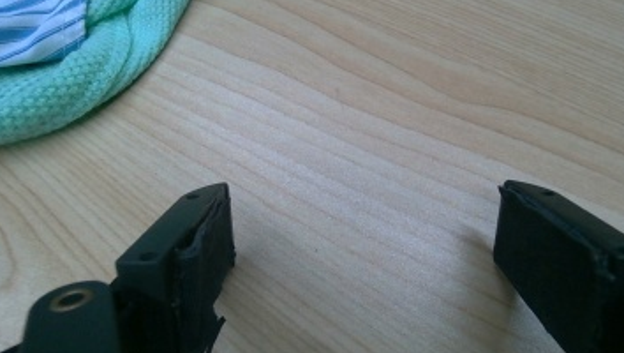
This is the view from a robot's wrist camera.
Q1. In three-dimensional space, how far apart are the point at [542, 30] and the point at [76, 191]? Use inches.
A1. 6.9 inches.

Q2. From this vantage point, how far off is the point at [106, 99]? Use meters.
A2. 0.134 meters.

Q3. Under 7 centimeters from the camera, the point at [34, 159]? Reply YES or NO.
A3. NO.

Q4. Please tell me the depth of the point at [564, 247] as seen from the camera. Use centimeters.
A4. 6.5 centimeters.

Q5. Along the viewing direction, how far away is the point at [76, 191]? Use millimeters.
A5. 120 millimeters.

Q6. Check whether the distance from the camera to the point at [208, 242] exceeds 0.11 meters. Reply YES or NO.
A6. NO.

